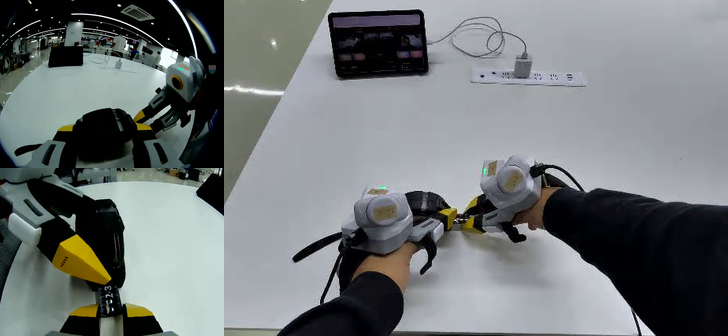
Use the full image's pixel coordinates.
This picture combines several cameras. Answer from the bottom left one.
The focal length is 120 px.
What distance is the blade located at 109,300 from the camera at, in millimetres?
117 millimetres

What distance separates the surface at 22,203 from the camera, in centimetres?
7.9 centimetres

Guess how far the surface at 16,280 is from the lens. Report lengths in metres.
0.148 metres

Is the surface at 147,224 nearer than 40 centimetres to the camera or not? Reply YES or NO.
YES

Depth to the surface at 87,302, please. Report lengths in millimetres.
131 millimetres

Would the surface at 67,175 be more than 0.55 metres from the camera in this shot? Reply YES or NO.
YES

